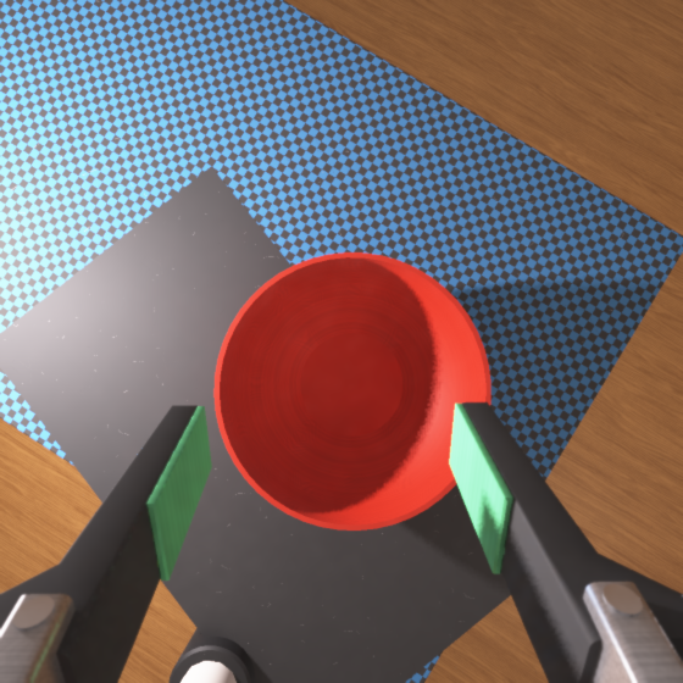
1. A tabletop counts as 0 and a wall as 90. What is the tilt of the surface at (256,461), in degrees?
79 deg
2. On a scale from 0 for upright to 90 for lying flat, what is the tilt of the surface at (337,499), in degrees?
21 deg
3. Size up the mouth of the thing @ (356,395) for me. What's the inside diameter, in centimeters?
23.8cm
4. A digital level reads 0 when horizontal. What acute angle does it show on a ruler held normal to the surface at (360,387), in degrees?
90 deg
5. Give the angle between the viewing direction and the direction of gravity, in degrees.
3 deg
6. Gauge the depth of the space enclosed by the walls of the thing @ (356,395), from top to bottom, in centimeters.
11.1cm
